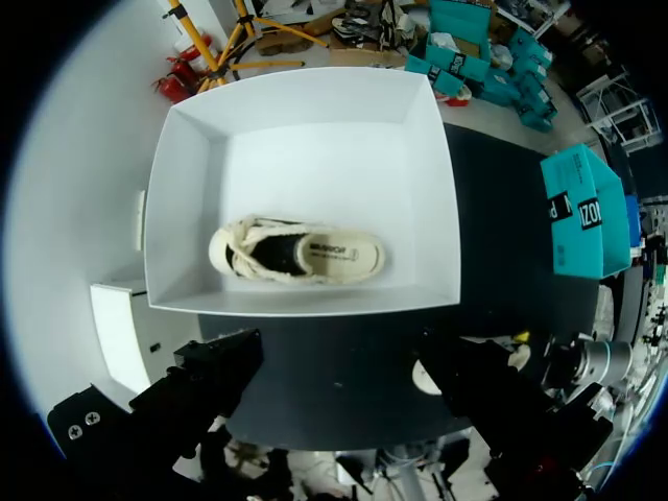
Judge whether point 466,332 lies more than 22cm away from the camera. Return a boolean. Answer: true
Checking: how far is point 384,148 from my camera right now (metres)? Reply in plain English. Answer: Measured from the camera, point 384,148 is 0.340m away.
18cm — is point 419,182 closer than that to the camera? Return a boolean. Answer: false
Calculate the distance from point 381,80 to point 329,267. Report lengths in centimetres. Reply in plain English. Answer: Point 381,80 and point 329,267 are 28.0cm apart.
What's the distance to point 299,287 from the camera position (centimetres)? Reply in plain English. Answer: The depth of point 299,287 is 34.3cm.
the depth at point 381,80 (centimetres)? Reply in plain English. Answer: Point 381,80 lies at roughly 22.5cm from the camera.
